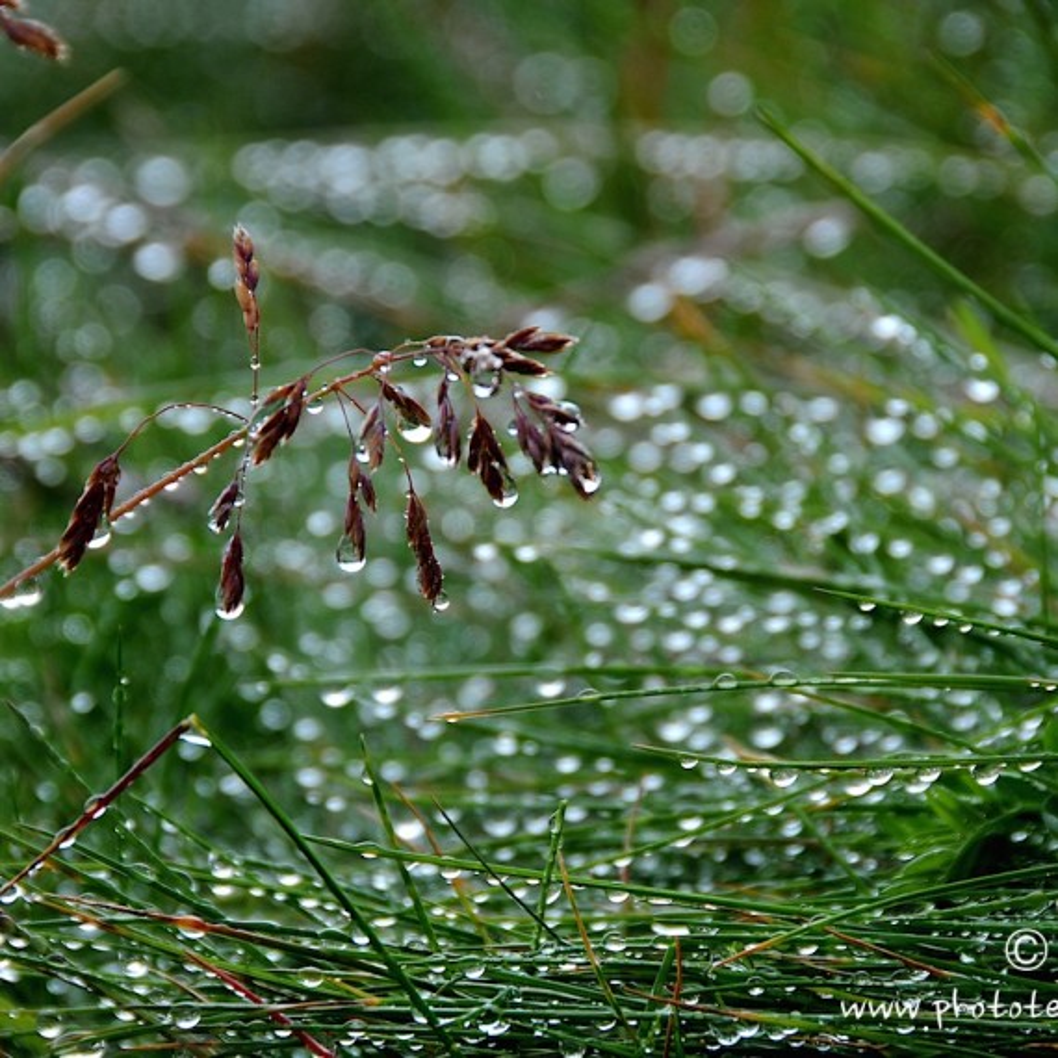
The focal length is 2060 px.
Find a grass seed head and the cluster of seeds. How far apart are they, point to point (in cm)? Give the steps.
Grass seed head: pixel (90, 513), depth ≈ 14.6 cm
Cluster of seeds: pixel (368, 444), depth ≈ 14.3 cm
Offset in the image plane ≈ 2.1 cm
Depth offset = 14.6 - 14.3 = 0.3 cm
Total distance = √(offset in the image plane² + depth offset²) = √(2.1² + 0.3²) = 2.1 cm
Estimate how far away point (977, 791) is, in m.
0.15
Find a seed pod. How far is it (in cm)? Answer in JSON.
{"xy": [247, 283], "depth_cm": 14.9}
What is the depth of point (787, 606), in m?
0.19
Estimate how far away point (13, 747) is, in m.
0.18
